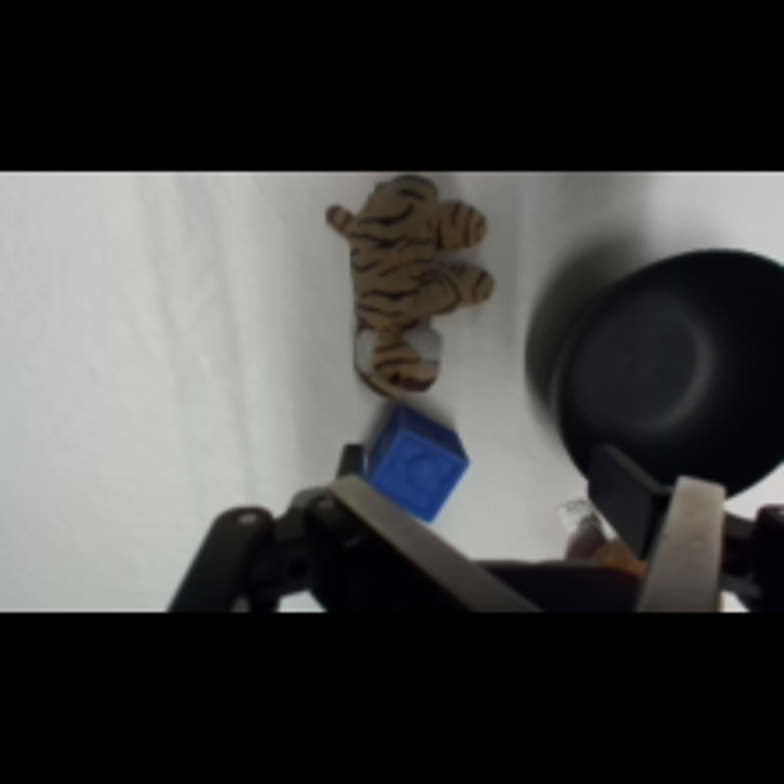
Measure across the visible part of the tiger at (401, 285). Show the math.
Real size: about 9.0 cm
Edges: (355, 294), (485, 269)
Size in pixels = sqrt((485 - 355)^2 + (294 - 269)^2) = 132 px
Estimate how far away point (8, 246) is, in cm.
29.3
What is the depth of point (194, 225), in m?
0.292
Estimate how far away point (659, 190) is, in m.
0.295
